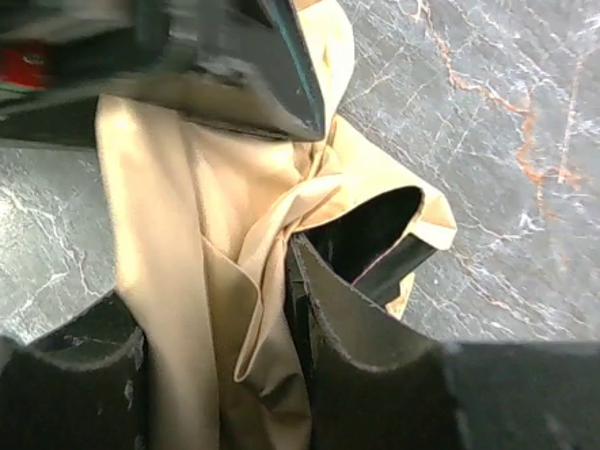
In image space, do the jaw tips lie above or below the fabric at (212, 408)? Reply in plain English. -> The jaw tips appear above the fabric at (212, 408) in the photo.
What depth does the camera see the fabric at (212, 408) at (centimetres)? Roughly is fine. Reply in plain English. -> The depth at the fabric at (212, 408) is 10 cm.
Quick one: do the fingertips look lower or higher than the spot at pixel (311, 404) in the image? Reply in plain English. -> The fingertips are higher in the image.
